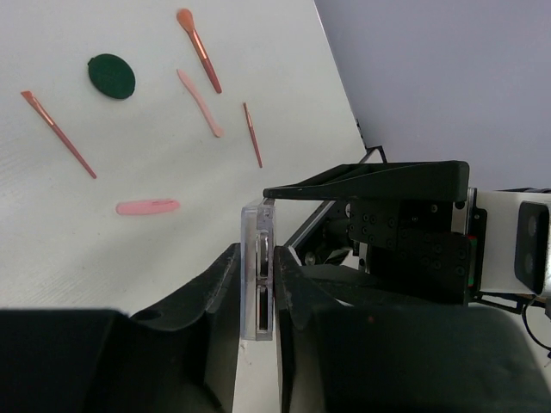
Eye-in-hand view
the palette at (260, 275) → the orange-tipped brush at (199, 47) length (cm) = 43.1
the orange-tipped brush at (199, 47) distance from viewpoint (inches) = 18.3
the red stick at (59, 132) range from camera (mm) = 345
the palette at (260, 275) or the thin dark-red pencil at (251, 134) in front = palette
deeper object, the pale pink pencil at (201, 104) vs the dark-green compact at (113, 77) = pale pink pencil
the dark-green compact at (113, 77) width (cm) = 5.1
